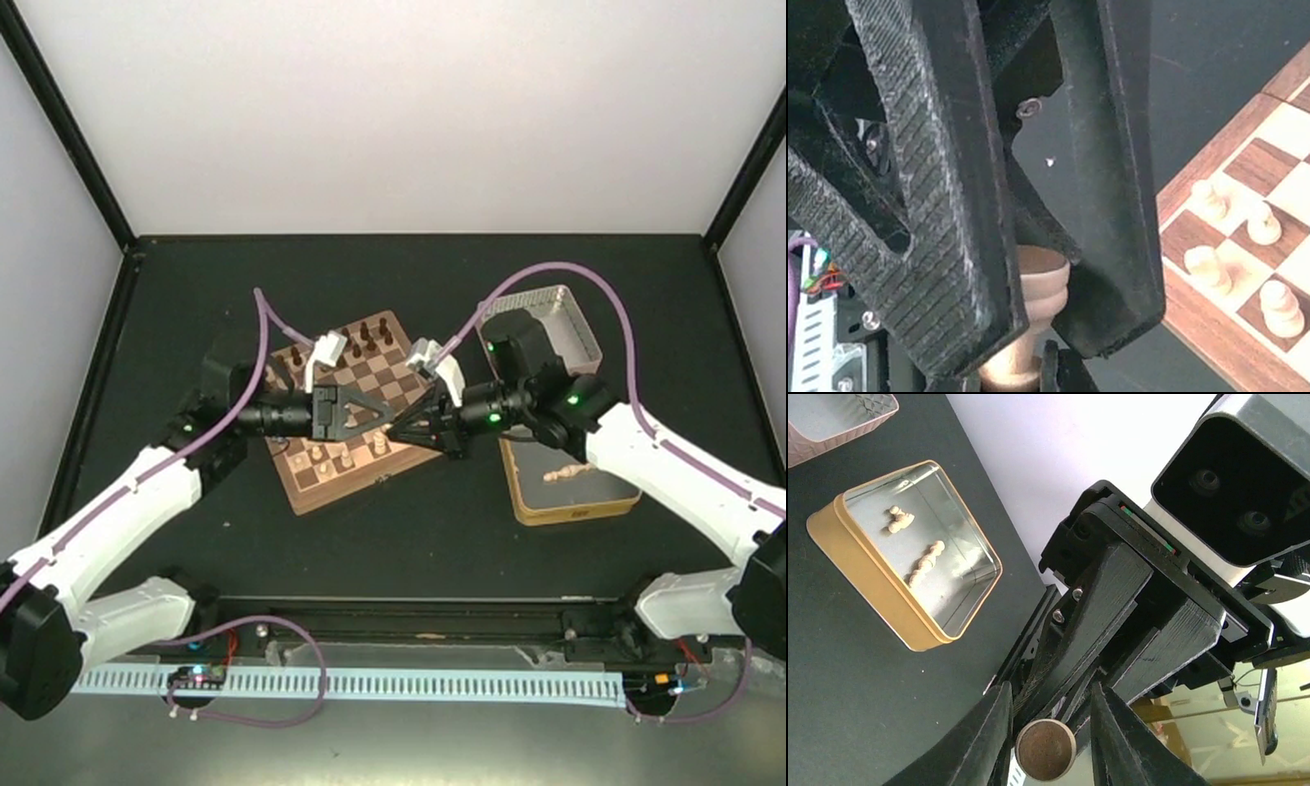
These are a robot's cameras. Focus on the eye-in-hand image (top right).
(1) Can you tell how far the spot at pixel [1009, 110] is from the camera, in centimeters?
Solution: 13.0 cm
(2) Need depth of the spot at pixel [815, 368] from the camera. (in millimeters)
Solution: 426 mm
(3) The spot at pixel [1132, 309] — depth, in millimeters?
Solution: 86 mm
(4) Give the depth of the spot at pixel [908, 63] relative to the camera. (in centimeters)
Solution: 6.7 cm
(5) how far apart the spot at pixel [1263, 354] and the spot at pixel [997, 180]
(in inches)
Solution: 10.1 in
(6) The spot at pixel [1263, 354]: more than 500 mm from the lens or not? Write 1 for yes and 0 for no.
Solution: 0
